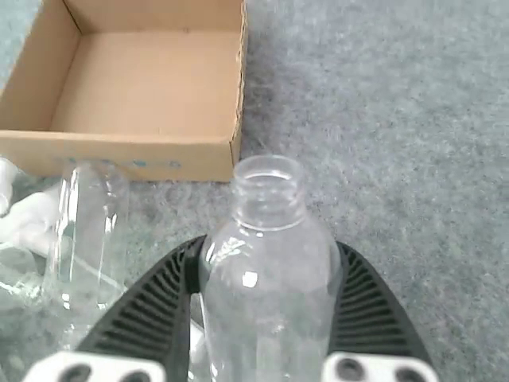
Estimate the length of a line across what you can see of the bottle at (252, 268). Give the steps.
Real size: about 4.5 cm
Edges: (199, 268), (339, 268)
Apparent size = 339 - 199 = 140 px
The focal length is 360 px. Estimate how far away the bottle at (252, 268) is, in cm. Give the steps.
Depth = focal length * real size / apparent size = 360 * 4.5 / 140 = 11.6 cm
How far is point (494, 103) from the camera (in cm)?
26.3
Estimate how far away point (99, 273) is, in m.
0.234
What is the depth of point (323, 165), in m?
0.254
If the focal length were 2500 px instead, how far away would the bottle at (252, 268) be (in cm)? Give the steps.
Depth = focal length * real size / apparent size = 2500 * 4.5 / 140 = 80.4 cm
